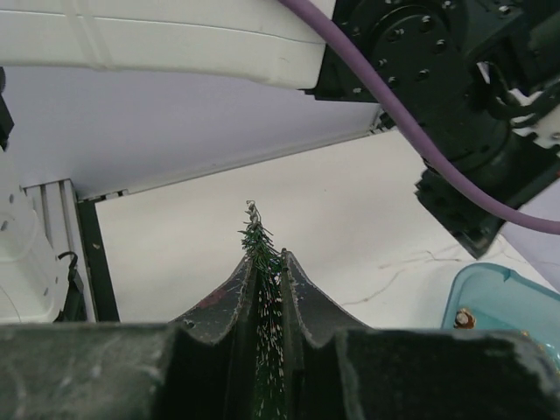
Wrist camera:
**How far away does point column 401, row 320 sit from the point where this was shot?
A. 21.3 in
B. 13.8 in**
A. 21.3 in

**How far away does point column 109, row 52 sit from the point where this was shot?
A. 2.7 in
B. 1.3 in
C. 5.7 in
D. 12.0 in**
C. 5.7 in

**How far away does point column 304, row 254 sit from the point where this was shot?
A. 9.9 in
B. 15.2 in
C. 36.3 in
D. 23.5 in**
D. 23.5 in

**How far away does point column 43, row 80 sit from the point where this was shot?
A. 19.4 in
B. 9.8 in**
A. 19.4 in

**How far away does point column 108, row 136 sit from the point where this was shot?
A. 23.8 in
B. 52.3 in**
A. 23.8 in

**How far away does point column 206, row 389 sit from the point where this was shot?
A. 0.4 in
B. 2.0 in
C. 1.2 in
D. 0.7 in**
C. 1.2 in

